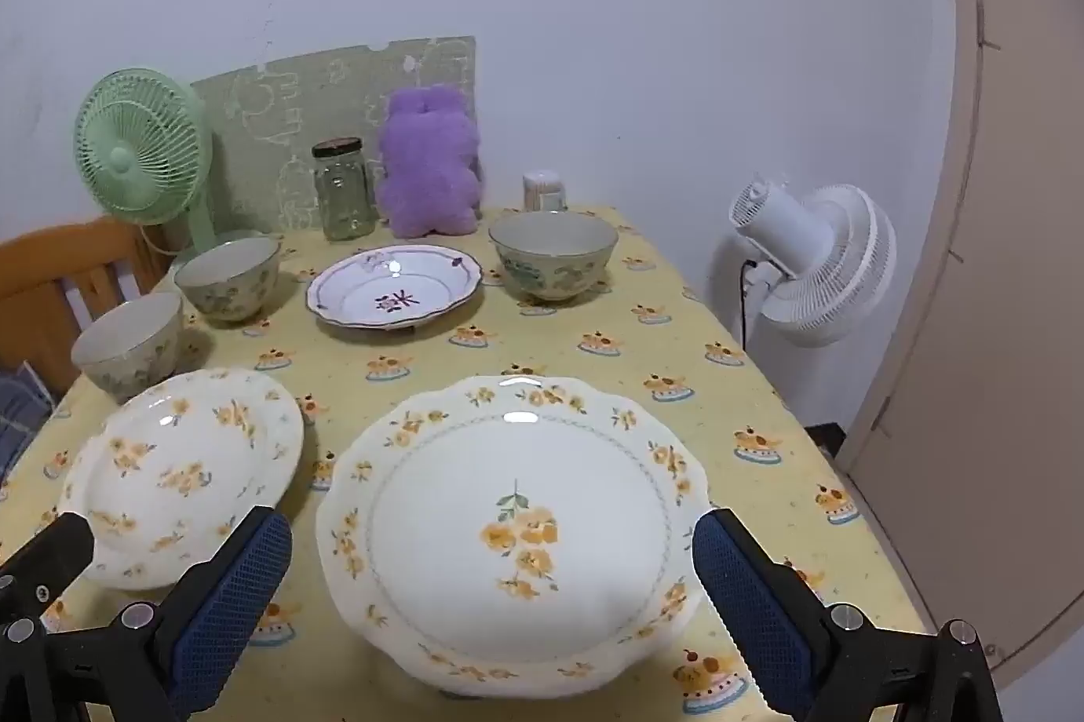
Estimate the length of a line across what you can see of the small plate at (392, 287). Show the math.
Real size ~ 17.6 cm
Opposite edges: (306, 293), (480, 280)
Size in the image = sqrt((480 - 306)**2 + (293 - 280)**2) = 174 px
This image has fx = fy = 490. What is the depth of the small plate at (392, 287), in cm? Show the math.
Distance = focal length * real size / size in the image = 490 * 17.6 / 174 = 49.6 cm
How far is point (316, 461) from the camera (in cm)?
32.0
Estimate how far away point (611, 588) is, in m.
0.230
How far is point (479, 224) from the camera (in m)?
0.682
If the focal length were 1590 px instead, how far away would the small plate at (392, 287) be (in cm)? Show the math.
Distance = focal length * real size / size in the image = 1590 * 17.6 / 174 = 160.8 cm
